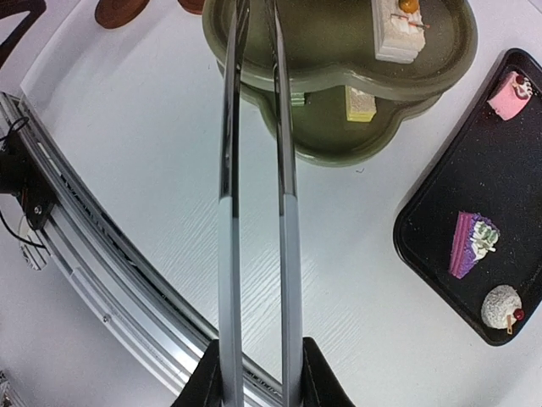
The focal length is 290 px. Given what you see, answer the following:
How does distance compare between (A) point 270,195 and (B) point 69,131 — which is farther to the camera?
(B) point 69,131

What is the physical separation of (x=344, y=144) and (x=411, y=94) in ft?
0.45

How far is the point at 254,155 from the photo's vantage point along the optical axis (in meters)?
0.33

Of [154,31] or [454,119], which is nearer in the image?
[454,119]

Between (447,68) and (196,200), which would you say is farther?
(196,200)

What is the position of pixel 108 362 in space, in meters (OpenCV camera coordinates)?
(-0.229, 0.232, 0.342)

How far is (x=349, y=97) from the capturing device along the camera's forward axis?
0.901 feet

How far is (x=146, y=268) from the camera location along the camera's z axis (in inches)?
13.62

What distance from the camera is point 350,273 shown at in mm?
306

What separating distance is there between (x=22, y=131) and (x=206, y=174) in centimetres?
38.1

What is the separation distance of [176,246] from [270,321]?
0.14 m

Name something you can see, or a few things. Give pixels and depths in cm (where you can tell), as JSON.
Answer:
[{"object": "pink cake", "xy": [511, 91]}, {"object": "round white cake", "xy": [500, 307], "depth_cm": 24.8}, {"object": "black tray", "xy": [440, 212], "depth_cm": 29.0}, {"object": "purple slice", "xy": [472, 243], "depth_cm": 25.2}, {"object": "metal rail", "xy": [102, 280], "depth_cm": 34.4}]

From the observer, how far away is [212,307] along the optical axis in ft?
1.08

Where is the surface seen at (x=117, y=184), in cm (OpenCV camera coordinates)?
(-19.7, -2.6, 35.4)

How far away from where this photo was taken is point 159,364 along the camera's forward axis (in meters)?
0.33

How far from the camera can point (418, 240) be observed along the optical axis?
0.29 meters

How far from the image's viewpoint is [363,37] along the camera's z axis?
0.18 m

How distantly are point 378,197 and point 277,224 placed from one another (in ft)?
0.38
